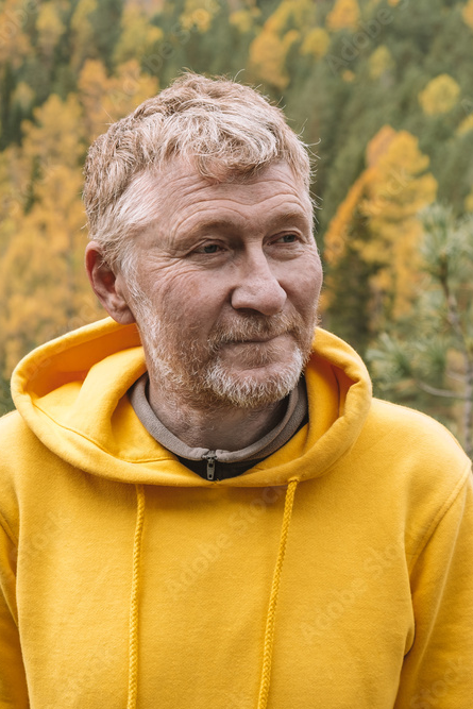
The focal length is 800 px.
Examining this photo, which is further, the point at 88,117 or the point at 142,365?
the point at 88,117

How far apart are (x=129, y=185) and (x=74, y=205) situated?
3753 centimetres

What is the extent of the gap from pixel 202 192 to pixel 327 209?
31552 mm

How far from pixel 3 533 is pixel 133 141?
29.1 inches

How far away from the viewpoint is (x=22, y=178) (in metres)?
46.5

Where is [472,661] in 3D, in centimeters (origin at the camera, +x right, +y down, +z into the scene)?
(43, 55, 140)

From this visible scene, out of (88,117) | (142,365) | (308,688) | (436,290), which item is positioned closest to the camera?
(308,688)

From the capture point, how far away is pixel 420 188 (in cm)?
3003

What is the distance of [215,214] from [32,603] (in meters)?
0.76

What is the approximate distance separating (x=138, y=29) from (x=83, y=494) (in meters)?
62.1

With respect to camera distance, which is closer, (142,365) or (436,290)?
(142,365)

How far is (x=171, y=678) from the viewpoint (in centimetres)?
134

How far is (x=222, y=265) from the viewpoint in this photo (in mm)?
1376

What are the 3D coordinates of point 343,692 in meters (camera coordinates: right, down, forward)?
(0.18, 0.58, 1.33)

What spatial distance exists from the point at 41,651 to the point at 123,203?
81 cm

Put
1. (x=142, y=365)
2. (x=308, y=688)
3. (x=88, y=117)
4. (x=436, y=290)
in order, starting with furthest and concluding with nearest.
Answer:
1. (x=88, y=117)
2. (x=436, y=290)
3. (x=142, y=365)
4. (x=308, y=688)

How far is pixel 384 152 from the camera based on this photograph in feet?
116

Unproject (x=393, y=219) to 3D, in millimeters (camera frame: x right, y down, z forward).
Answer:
(5887, -5028, 30134)

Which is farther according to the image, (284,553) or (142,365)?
(142,365)

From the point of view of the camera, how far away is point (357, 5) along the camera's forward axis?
62879 millimetres

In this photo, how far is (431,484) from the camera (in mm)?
1407

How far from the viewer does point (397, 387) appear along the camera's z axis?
16.9 ft

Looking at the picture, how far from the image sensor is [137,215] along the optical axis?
1.44 meters
